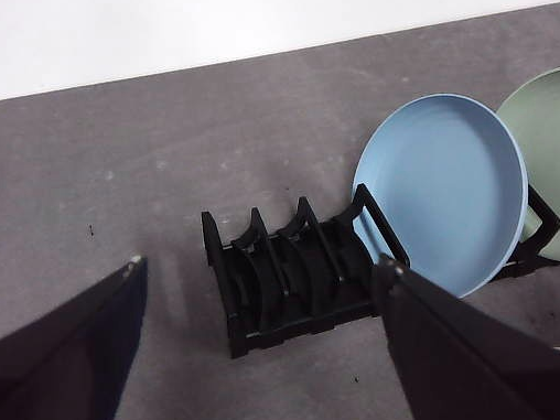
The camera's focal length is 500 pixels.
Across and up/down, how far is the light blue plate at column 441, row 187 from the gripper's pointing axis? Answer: right by 6.9 in, down by 4.6 in
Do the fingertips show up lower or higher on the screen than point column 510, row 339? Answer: higher
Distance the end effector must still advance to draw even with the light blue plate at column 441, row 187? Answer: 13.5 in
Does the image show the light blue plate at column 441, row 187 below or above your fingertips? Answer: above
